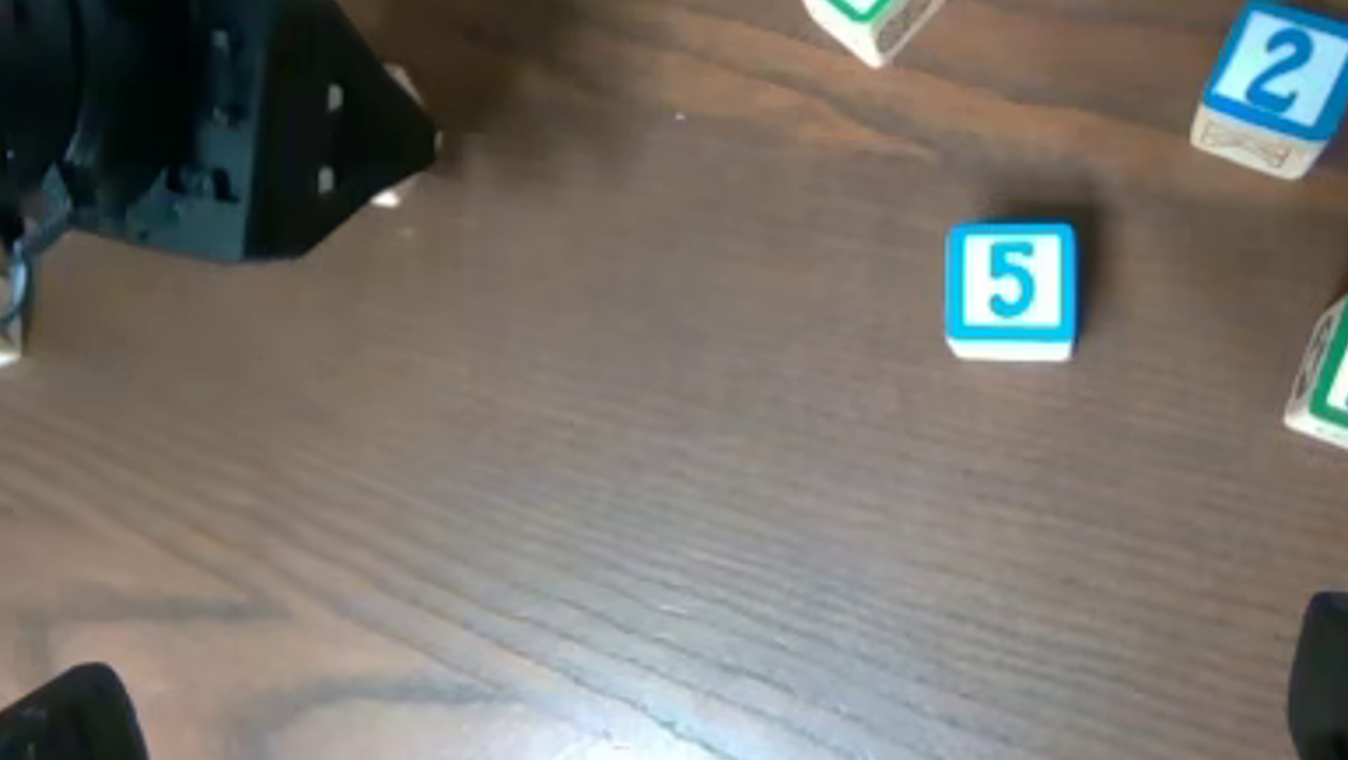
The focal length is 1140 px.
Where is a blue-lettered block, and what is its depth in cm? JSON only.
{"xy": [1010, 274], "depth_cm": 27.6}
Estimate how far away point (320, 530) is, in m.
0.358
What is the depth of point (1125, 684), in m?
0.279
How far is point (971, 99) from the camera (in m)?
0.317
